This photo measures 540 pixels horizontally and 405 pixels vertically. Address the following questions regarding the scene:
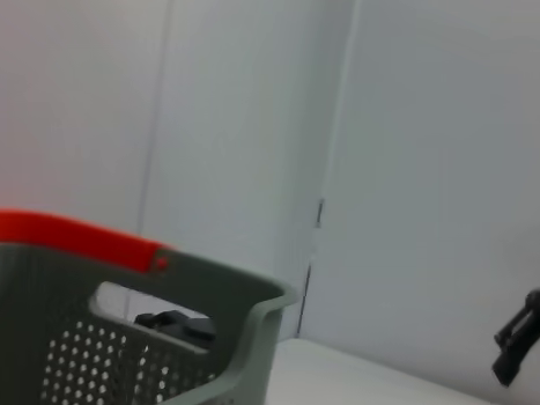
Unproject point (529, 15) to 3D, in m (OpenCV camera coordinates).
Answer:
(0.326, -0.236, 0.903)

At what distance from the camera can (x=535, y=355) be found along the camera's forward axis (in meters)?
0.900

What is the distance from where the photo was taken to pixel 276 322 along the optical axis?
401mm

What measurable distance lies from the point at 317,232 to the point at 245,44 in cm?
34.5

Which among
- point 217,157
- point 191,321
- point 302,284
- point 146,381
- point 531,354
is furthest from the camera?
point 302,284

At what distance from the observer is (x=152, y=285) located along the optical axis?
0.502 meters

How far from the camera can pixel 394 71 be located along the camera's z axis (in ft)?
3.214

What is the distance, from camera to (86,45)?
22.86 inches

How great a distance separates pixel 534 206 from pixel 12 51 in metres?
0.658

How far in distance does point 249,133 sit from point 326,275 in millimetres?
295

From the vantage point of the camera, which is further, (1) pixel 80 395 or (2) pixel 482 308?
(2) pixel 482 308

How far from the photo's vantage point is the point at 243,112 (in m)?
0.804

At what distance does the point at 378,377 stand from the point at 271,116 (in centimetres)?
37.0

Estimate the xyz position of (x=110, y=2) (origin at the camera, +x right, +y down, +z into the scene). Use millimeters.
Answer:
(-134, -168, 595)

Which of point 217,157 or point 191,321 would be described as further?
point 217,157

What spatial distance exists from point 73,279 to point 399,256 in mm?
556

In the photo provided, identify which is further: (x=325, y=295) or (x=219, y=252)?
(x=325, y=295)

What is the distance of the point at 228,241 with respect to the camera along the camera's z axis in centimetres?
82.9

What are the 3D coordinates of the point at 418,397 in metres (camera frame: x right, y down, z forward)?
(0.183, 0.242, 0.877)

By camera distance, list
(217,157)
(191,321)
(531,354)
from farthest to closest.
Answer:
(531,354), (217,157), (191,321)

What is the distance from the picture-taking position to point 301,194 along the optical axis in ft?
3.183

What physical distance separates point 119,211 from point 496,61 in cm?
54.2

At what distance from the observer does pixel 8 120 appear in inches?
20.88
